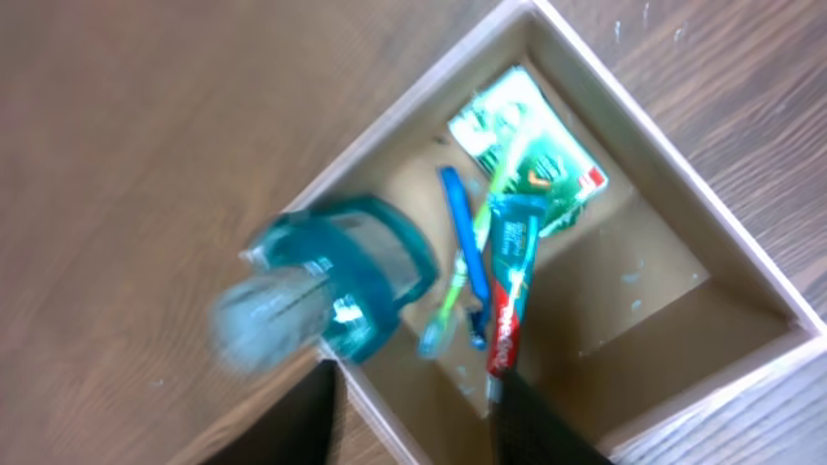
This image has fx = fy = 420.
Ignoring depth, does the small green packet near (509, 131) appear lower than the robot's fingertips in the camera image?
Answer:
No.
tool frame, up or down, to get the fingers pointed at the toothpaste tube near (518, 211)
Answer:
The gripper should go down.
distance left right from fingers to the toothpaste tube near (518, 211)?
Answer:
6.2 cm right, roughly.
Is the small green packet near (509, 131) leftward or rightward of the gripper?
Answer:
Right, that's it.
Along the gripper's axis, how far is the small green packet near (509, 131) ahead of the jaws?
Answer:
The small green packet near (509, 131): 17.6 cm.
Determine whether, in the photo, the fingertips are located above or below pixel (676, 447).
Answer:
In the photo, the fingertips are above pixel (676, 447).
